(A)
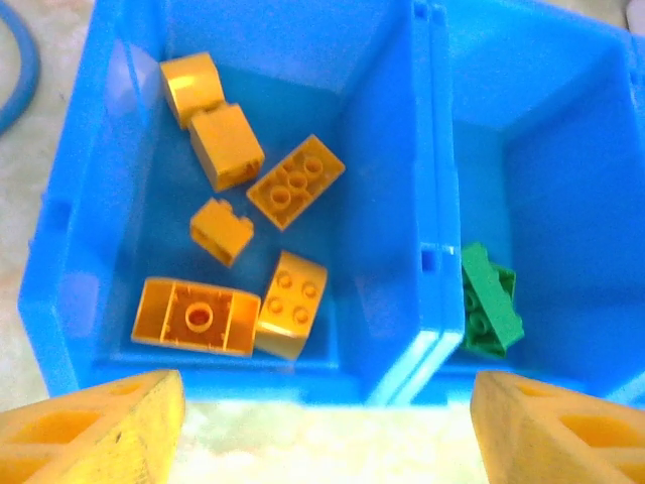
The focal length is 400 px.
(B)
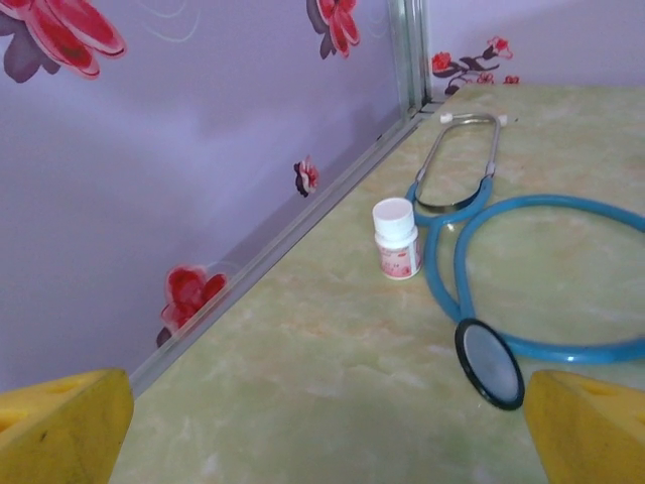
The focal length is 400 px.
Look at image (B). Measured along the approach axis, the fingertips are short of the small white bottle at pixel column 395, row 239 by 6 in.
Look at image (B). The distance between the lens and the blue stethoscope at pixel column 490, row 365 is 8 in.
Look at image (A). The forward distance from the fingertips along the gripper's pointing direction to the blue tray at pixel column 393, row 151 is 6 in.
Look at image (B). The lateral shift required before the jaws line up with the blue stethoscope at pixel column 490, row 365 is 3 in to the right.
